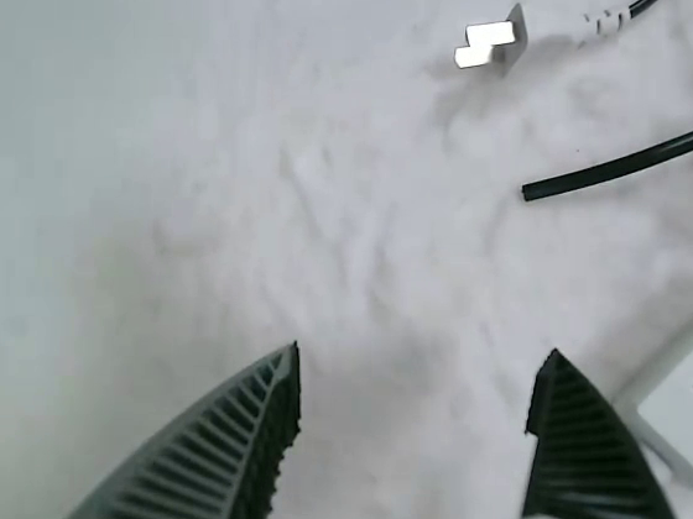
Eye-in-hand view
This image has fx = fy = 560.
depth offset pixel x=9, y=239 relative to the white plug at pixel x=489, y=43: 4 cm
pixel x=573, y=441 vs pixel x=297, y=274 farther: pixel x=297, y=274
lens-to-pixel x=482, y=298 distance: 15 cm
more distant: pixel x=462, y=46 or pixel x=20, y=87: pixel x=20, y=87
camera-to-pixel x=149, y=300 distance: 18 cm
